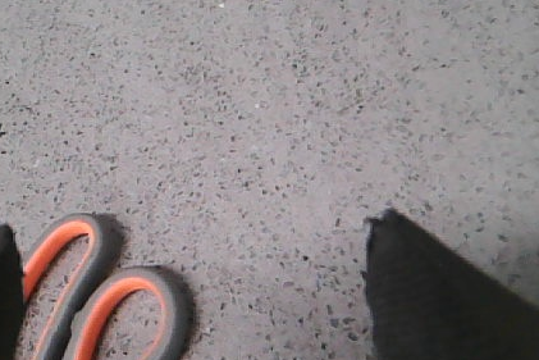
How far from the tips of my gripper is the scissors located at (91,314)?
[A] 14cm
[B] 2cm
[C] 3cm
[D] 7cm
A
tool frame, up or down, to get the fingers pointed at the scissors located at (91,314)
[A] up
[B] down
B
